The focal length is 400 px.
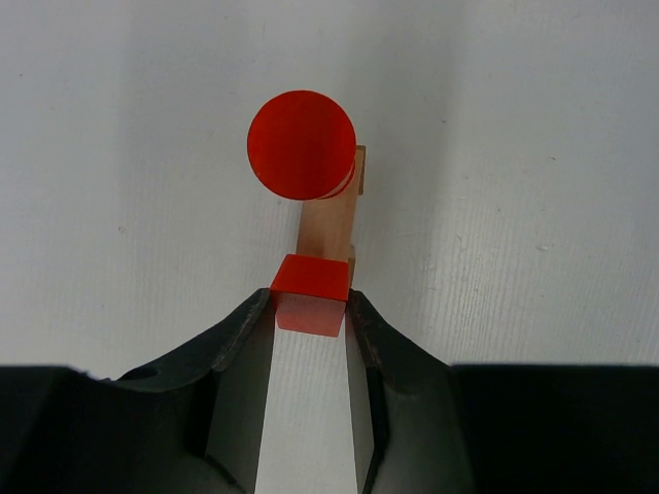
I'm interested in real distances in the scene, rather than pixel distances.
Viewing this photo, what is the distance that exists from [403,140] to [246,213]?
0.347ft

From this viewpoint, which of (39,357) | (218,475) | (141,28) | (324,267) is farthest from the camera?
(39,357)

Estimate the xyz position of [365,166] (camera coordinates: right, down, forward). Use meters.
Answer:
(0.024, -0.052, 0.242)

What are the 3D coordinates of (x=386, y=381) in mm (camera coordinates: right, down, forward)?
(10, 21, 66)

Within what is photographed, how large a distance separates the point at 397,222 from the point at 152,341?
178 mm

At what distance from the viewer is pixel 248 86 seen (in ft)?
0.791

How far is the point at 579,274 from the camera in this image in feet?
0.812

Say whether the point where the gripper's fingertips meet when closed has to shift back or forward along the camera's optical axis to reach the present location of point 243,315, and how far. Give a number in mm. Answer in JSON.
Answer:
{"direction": "back", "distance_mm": 36}

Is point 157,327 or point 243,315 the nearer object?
point 243,315

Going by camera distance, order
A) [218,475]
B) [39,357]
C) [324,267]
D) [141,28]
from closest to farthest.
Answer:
[218,475] → [324,267] → [141,28] → [39,357]

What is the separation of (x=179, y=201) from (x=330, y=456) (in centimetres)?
19.6

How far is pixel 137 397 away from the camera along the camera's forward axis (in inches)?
1.71

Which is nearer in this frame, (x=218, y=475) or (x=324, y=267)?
(x=218, y=475)

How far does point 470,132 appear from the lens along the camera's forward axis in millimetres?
239

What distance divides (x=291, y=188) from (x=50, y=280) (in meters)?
0.248

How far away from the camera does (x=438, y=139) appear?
24.1 centimetres

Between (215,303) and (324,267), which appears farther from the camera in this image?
(215,303)

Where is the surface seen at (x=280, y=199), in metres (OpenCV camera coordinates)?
(-0.028, -0.034, 0.250)

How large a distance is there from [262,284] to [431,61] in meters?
0.170

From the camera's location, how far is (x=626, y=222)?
9.53 inches

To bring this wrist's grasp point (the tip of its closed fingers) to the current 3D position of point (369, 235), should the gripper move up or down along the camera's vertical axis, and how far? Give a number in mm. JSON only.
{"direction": "up", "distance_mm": 28}

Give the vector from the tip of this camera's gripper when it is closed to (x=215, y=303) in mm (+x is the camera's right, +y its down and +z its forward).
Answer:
(-66, 15, 111)

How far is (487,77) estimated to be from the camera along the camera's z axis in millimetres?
234

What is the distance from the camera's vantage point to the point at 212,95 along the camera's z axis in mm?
243

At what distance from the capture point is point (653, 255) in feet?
0.801

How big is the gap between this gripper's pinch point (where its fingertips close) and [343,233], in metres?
0.048

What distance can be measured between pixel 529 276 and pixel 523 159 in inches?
2.84
